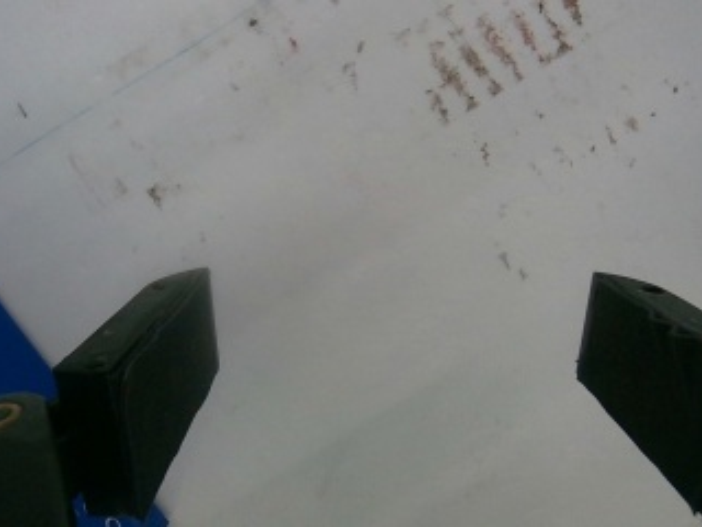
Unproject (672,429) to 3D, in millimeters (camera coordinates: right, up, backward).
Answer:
(49, -25, -73)

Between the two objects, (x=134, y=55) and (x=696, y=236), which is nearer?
(x=134, y=55)

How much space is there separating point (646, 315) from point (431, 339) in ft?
0.42

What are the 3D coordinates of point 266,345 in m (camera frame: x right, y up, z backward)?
(-0.035, -0.034, -0.198)

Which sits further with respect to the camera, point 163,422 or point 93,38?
point 93,38

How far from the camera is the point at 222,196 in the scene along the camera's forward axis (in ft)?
0.62

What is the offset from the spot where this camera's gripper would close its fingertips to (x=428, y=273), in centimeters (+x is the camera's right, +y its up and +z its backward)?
(2.3, 0.3, -8.5)

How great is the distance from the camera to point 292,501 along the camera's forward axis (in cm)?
20.8

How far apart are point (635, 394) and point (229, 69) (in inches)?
6.73

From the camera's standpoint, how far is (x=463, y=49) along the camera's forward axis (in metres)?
0.19

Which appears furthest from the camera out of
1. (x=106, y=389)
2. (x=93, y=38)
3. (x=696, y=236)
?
(x=696, y=236)

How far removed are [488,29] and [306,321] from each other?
138 mm

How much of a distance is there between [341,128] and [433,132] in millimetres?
37

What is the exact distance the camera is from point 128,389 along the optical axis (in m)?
0.07

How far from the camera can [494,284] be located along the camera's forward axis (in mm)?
201

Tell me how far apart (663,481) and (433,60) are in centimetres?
21.5

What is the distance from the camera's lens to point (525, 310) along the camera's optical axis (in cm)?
20.4

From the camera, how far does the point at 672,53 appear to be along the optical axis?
195 mm

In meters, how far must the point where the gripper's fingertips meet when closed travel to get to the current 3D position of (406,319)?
0.09

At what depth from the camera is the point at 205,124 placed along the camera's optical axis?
0.609 ft

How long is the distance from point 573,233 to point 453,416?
93 mm

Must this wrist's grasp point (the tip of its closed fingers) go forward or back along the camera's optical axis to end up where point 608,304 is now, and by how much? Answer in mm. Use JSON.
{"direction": "back", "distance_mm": 26}

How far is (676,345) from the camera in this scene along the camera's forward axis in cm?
7.1

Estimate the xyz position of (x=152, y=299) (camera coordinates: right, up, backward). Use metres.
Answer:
(-0.035, -0.006, -0.084)

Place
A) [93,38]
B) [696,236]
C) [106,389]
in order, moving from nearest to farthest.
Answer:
1. [106,389]
2. [93,38]
3. [696,236]

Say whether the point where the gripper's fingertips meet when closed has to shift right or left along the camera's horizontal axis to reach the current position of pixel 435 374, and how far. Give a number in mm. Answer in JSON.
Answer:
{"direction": "right", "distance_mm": 27}
